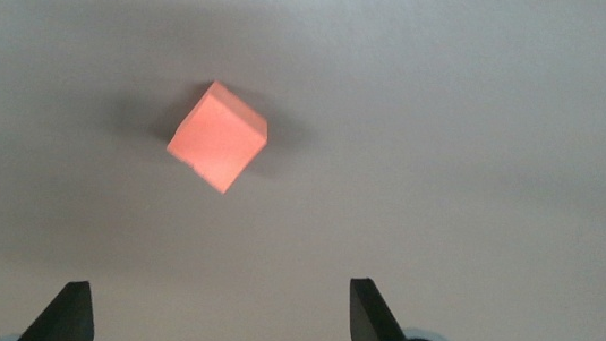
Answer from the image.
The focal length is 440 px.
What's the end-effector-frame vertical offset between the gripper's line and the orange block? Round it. 3 cm up
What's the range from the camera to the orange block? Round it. 36 cm
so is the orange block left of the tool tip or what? Yes
